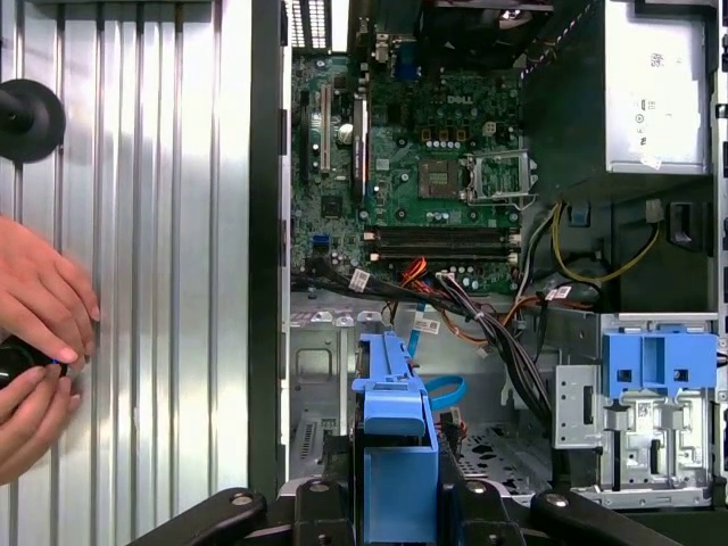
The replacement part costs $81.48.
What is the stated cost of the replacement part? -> $81.48
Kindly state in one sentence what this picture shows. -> The picture shows a gripper holding a blue plastic part above the interior of an opened desktop computer, with a person's hands at the left.
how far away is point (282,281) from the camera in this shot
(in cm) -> Approximately 31 centimeters.
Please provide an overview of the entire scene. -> An open desktop computer case is seen from above, with a green circuit board, bundled cables and a metal box at the upper right. A black gripper at the bottom holds a blue plastic part over the case. On the left, a person's hands rest near a black object on a ridged metallic surface.
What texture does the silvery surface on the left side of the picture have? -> It has parallel ridges and grooves running along its length.
